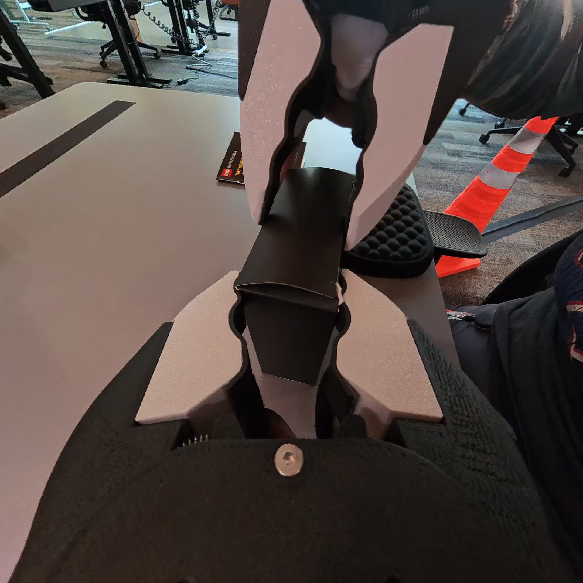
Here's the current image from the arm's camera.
### Compared with the spot at column 24, row 9, is the spot at column 582, row 51 closer to the camera? (yes/no)
yes

### Calculate the distance from the spot at column 526, row 191 to the spot at column 582, row 51. Use centimetres.
210.4 cm

### Looking at this photo, what's the depth of the spot at column 110, row 257? Use centimetres.
27.3 cm

